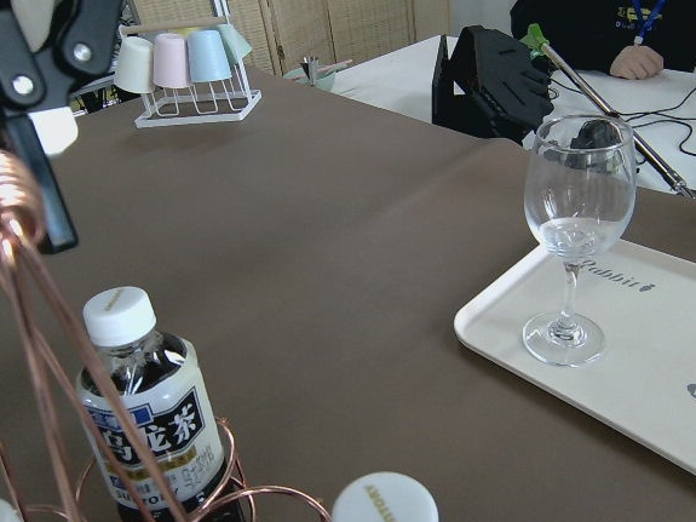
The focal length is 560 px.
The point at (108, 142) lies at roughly 43 inches from the camera.
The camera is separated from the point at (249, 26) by 72 inches.
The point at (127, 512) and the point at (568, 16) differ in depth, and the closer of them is the point at (127, 512).
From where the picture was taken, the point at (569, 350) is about 19 inches away.
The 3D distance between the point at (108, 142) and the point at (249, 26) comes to 37 inches.
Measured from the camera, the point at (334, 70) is 57 inches away.
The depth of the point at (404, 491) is 7 inches.
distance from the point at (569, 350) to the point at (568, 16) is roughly 49 inches
